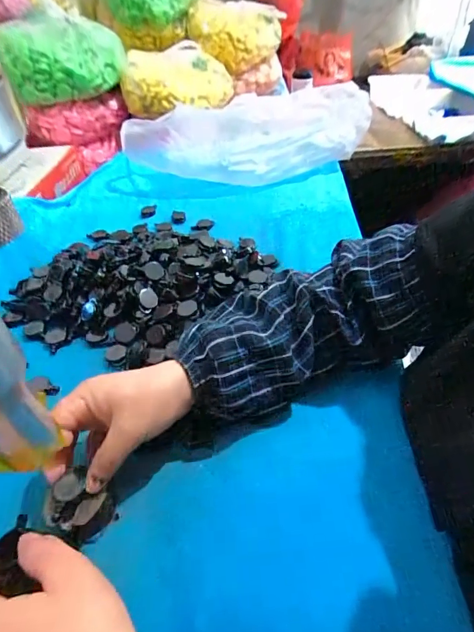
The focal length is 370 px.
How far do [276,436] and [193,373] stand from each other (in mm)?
98

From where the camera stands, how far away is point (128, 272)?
458mm

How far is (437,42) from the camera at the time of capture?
61.51 inches

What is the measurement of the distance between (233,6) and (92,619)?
1390 millimetres

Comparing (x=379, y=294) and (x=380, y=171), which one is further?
(x=380, y=171)

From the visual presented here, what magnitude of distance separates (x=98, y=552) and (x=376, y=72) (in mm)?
2025

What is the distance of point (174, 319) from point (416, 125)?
4.101 ft

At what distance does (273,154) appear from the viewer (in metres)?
0.679

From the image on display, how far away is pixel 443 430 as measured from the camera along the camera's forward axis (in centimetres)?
28.6

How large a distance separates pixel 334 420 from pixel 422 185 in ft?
3.871

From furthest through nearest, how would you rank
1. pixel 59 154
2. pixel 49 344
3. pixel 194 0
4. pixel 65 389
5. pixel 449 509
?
pixel 194 0 > pixel 59 154 > pixel 49 344 > pixel 65 389 > pixel 449 509

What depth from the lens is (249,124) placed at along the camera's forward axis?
684mm

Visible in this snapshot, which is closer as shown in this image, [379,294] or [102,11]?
[379,294]

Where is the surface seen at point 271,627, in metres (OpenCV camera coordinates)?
(0.022, 0.201, 0.232)

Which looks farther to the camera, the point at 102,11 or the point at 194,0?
the point at 102,11

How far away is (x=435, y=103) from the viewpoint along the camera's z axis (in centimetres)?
133.2

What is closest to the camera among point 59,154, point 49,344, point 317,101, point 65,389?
point 65,389

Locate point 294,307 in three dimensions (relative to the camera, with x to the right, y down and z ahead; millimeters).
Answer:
(52, -7, 336)

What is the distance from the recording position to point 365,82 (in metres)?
1.665

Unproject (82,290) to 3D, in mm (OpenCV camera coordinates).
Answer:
(-191, -31, 471)

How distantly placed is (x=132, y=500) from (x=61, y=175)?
858mm

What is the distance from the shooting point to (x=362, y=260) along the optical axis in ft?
1.051

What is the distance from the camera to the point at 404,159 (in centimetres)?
117.9
